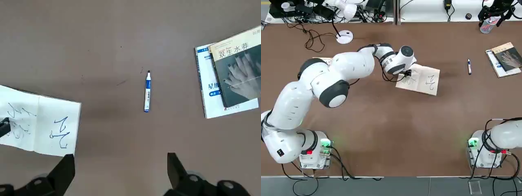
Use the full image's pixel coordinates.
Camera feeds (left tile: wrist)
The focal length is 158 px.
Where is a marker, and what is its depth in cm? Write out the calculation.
Position in the image: (147, 92)
Endpoints: (146, 112), (148, 70)
Span in the image = √((148 − 146)² + (112 − 70)²) = 42 px
True span ≈ 13.6 cm
Depth = focal length × true span ÷ span in the image = 158 × 13.6 ÷ 42 = 51.2 cm
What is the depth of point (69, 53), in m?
0.500
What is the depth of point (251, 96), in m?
0.495
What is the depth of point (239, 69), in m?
0.476
